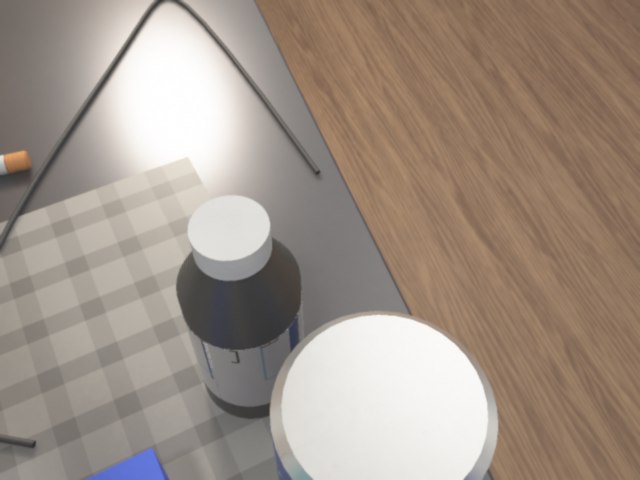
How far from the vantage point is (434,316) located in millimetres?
1121

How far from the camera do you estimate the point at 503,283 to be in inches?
45.50

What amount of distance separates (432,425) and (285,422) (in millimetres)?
46

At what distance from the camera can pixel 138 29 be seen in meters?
0.514

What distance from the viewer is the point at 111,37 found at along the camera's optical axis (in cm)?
51.3

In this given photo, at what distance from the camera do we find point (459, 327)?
1109mm

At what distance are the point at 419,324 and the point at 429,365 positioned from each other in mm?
16

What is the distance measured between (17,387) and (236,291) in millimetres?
155

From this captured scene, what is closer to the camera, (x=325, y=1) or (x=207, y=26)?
(x=207, y=26)

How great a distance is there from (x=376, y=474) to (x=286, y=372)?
4.4cm

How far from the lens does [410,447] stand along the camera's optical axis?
0.223 m

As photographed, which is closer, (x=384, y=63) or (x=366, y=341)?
(x=366, y=341)

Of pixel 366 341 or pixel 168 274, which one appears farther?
pixel 168 274

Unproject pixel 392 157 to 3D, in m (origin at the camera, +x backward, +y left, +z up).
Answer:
(-1.318, -0.133, 0.151)

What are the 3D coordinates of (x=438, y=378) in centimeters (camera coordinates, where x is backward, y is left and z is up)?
(-23.6, -3.9, -4.6)

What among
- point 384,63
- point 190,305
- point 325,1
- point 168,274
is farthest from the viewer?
point 325,1

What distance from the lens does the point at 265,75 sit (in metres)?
0.488

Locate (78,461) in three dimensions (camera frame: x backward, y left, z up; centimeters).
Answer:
(-33.2, 11.2, -10.2)

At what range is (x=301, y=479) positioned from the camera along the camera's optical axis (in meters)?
0.219

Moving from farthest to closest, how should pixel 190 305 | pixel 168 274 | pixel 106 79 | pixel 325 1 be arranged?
pixel 325 1
pixel 106 79
pixel 168 274
pixel 190 305

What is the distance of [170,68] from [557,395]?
0.787 m

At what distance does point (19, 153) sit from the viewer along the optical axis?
43.2cm

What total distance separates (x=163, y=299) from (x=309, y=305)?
3.07 inches
